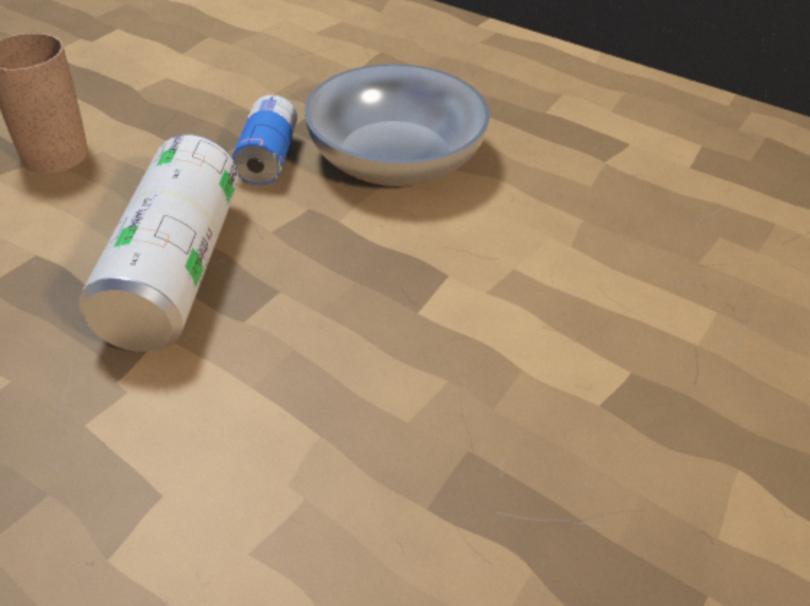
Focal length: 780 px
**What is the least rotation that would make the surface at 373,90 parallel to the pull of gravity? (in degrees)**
~29 deg.

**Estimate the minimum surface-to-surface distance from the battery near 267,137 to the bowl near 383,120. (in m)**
~0.012 m.

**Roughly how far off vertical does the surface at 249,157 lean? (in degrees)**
~5 deg.

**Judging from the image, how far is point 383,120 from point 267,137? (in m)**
~0.106 m.

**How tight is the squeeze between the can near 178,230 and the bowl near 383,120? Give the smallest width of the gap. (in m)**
~0.056 m.

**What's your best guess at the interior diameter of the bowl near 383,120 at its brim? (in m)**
~0.118 m.

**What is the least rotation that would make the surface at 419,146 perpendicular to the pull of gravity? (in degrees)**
~0 deg.

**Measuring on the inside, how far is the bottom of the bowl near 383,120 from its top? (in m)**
~0.034 m.

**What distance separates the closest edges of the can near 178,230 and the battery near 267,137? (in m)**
~0.019 m.

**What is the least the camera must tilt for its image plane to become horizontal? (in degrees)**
~44 deg.

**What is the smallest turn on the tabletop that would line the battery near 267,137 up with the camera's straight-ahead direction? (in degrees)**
~2 deg.

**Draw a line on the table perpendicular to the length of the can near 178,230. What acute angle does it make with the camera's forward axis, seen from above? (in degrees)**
~86 deg.

